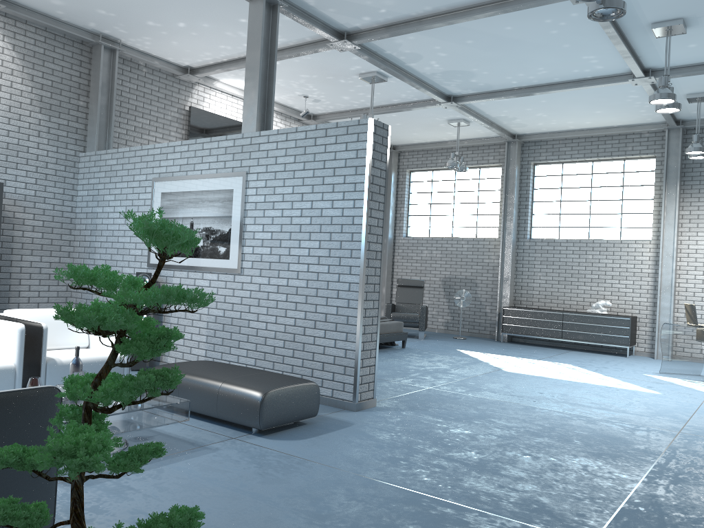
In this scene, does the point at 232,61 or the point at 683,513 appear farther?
the point at 232,61

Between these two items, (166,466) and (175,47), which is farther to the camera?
(175,47)

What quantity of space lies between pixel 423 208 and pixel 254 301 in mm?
8074

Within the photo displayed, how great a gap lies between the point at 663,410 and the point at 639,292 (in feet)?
17.0

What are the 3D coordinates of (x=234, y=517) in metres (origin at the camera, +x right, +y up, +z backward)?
(-0.55, -1.19, -2.86)

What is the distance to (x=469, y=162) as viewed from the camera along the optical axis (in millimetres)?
12607

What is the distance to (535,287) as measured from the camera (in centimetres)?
1169

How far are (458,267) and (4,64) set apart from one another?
8704mm

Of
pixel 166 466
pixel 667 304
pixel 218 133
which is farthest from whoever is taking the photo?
pixel 667 304

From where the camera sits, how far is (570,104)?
961 centimetres

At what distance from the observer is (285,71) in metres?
8.78

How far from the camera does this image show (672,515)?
126 inches

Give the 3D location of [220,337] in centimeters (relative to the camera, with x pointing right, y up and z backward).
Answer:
(-133, -75, -616)

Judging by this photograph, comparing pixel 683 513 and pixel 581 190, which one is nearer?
pixel 683 513

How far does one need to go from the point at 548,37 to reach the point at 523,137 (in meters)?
4.83

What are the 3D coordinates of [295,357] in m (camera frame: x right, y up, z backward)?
(-0.51, -0.86, -5.57)

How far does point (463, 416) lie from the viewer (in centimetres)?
522

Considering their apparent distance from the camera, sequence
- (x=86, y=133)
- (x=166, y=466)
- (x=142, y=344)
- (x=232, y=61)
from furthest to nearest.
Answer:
(x=232, y=61), (x=86, y=133), (x=166, y=466), (x=142, y=344)

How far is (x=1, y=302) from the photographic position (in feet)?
23.3

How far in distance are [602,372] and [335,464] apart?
5.80 metres

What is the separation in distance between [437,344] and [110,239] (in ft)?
18.7

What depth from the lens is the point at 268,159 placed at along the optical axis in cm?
588

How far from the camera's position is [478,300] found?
40.5 ft
